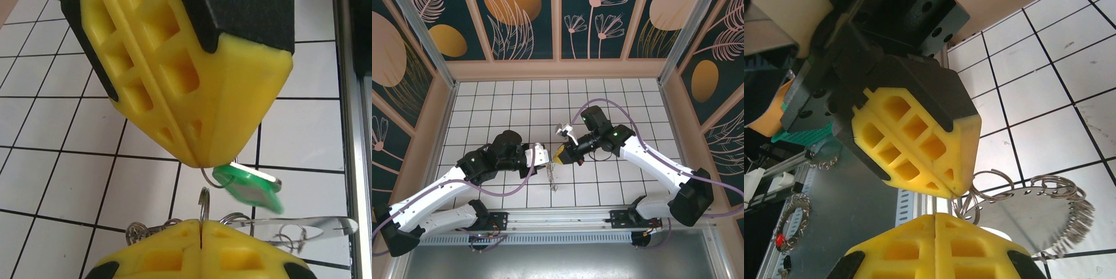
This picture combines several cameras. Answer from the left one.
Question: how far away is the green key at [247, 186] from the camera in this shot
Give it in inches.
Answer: 3.6 inches from the camera.

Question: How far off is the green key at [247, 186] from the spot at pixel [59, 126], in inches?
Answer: Around 16.6 inches, point to point.

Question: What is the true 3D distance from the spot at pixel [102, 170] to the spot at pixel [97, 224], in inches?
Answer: 2.9 inches or so.

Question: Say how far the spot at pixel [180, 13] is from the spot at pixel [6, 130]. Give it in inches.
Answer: About 20.5 inches.

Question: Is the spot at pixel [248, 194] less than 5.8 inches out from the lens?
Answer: Yes

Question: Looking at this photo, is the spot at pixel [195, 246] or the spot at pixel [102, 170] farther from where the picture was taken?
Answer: The spot at pixel [102, 170], by depth.

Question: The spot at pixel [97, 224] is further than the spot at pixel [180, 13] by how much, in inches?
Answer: Estimated 11.5 inches.

